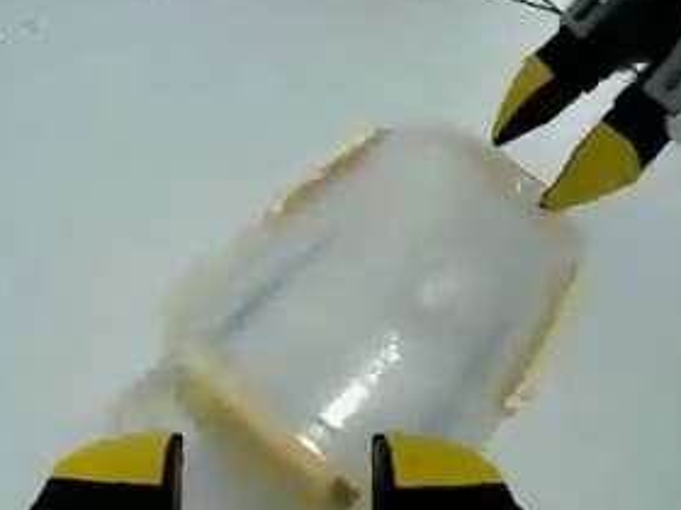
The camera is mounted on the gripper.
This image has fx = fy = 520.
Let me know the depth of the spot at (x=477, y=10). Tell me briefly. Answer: 57.9 centimeters or so.
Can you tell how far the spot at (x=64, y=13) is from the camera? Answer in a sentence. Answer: It's about 34.9 centimeters away.
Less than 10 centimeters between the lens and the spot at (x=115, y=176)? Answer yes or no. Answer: no
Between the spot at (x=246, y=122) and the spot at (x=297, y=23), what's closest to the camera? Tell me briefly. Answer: The spot at (x=246, y=122), by the look of it.
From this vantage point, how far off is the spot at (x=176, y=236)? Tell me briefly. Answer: Roughly 25.1 centimeters.
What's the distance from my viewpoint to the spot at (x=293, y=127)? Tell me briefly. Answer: Depth: 33.1 centimeters.
